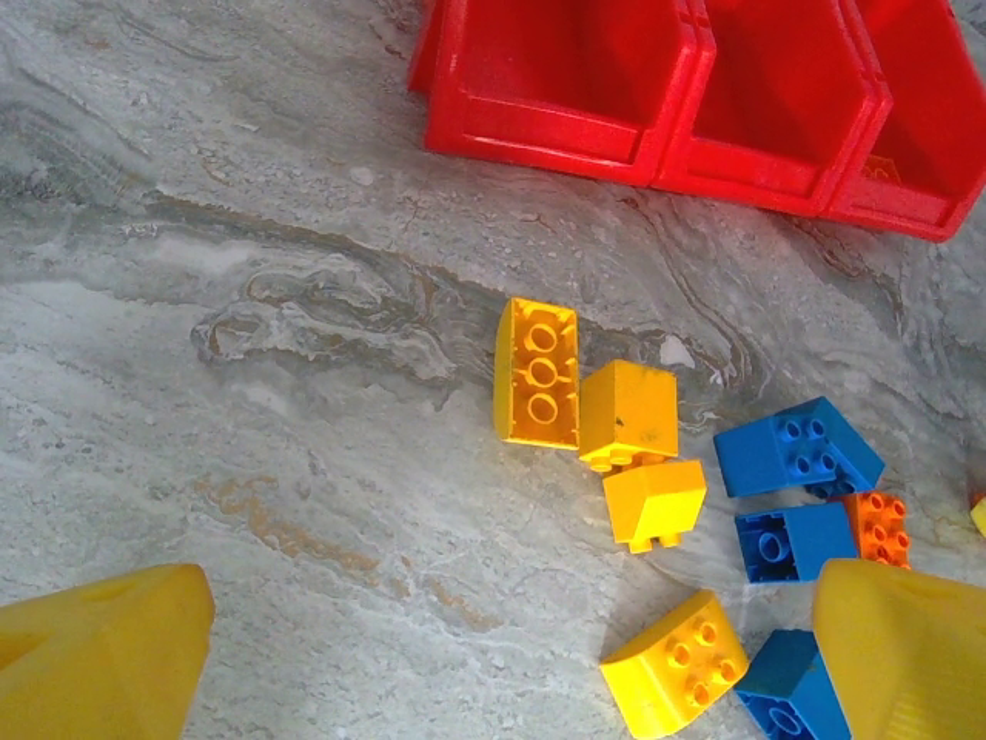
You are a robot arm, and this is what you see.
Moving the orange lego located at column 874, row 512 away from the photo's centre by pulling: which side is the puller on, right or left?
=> right
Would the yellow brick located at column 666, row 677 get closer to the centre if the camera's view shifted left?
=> no
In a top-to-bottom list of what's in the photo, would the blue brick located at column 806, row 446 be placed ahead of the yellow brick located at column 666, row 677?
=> yes
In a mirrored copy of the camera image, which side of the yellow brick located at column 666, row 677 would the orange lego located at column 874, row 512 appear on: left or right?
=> left
